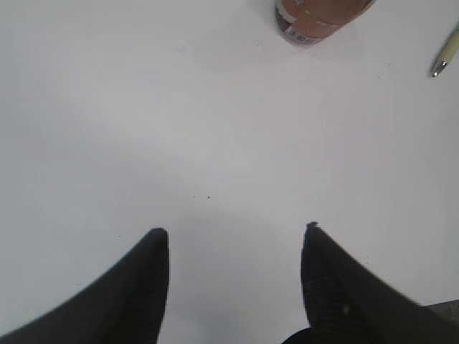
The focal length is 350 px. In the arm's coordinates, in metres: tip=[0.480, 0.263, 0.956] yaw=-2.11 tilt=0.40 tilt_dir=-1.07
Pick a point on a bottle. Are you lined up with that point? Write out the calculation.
Bottle: at (306, 21)
Spot straight below the gripper: (187, 191)
Gap right in the picture ~ 0.085 m
Gap up in the picture ~ 0.133 m
Picture right, in the arm's axes = (cos(yaw), sin(yaw)) = (cos(-2.11), sin(-2.11)) = (-0.513, -0.858)
Picture up, in the arm's axes = (-sin(yaw), cos(yaw)) = (0.858, -0.513)
Move = gap right * picture right + gap up * picture up = 0.085 * (-0.513, -0.858) + 0.133 * (0.858, -0.513) = (0.071, -0.141) m
New position = tip + move = (0.480, 0.263) + (0.071, -0.141) = (0.551, 0.122) m
Length of the move = sqrt(0.071**2 + (-0.141)**2) = 0.158 m
Lined up (within 0.02 m)? 0.158 >= 0.02, so no
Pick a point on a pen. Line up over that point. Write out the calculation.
Pen: at (452, 46)
Spot straight below the gripper: (187, 191)
Gap right in the picture ~ 0.253 m
Gap up in the picture ~ 0.138 m
Picture right, in the arm's axes = (cos(yaw), sin(yaw)) = (cos(-2.11), sin(-2.11)) = (-0.513, -0.858)
Picture up, in the arm's axes = (-sin(yaw), cos(yaw)) = (0.858, -0.513)
Move = gap right * picture right + gap up * picture up = 0.253 * (-0.513, -0.858) + 0.138 * (0.858, -0.513) = (-0.011, -0.288) m
New position = tip + move = (0.480, 0.263) + (-0.011, -0.288) = (0.469, -0.025) m
Length of the move = sqrt((-0.011)**2 + (-0.288)**2) = 0.288 m
Lined up to begin with (within 0.02 m)? 0.288 >= 0.02, so no
